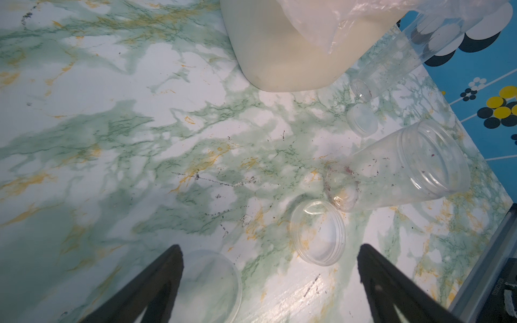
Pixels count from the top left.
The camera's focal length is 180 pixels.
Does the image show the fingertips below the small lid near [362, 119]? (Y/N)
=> Y.
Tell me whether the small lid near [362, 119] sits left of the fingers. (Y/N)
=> N
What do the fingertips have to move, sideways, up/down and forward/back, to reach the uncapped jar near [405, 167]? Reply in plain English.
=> Move the gripper 11.9 cm right, 0.6 cm up and 7.1 cm forward.
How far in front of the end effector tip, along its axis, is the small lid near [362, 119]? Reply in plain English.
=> It's 24.0 cm.
